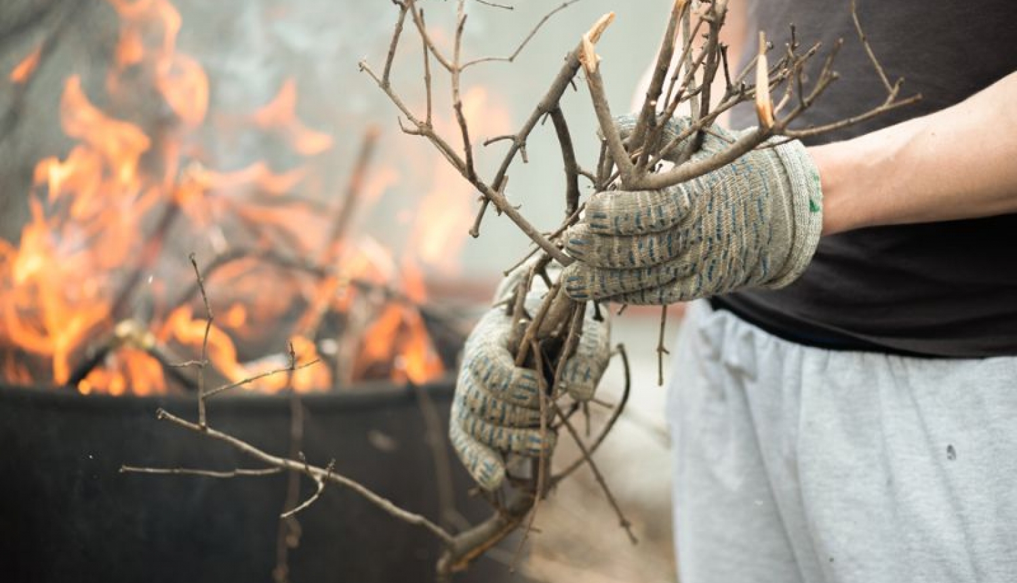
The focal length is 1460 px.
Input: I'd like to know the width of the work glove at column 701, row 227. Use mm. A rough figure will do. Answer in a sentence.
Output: From the image, the width of the work glove at column 701, row 227 is estimated at 113 mm.
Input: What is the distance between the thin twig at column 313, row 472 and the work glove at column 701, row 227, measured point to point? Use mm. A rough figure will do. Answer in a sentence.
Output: Taking depth into account, the thin twig at column 313, row 472 and the work glove at column 701, row 227 are 346 mm apart.
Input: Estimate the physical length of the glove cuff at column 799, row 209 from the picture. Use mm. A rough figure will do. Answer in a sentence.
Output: The estimated length of the glove cuff at column 799, row 209 is 87 mm.
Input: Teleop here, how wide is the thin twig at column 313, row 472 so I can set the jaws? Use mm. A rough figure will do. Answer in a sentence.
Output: Measured across, the thin twig at column 313, row 472 comes to 7 mm.
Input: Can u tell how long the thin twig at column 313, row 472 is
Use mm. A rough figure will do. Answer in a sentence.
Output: The real-world length of the thin twig at column 313, row 472 comes to approximately 231 mm.
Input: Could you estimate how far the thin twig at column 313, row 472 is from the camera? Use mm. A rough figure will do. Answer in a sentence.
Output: The thin twig at column 313, row 472 lies at roughly 1061 mm from the camera.
